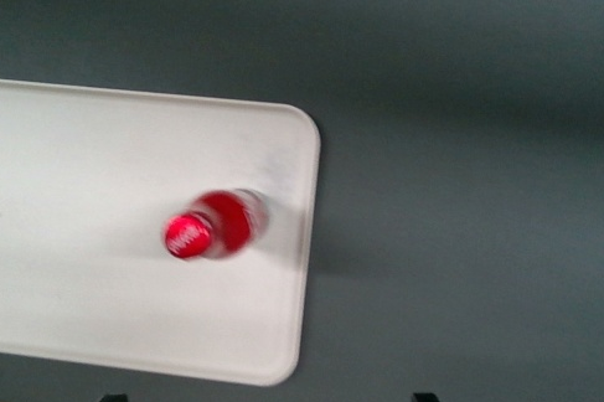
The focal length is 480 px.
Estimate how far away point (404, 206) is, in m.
0.448
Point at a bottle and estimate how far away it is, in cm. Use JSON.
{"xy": [212, 227], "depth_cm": 29.6}
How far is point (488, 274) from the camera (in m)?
0.453
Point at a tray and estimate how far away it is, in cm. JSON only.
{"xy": [41, 227], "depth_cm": 46.3}
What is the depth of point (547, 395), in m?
0.464
